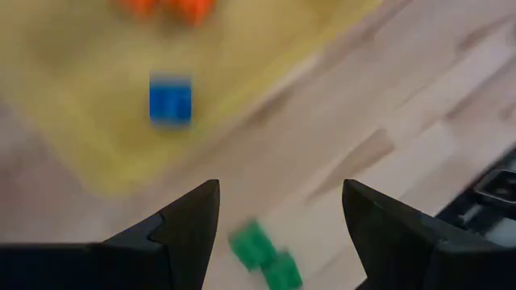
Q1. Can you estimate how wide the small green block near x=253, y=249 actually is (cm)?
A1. 3.6 centimetres

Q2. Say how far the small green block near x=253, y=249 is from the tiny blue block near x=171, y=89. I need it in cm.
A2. 16.8 centimetres

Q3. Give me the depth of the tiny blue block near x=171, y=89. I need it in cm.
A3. 20.8 centimetres

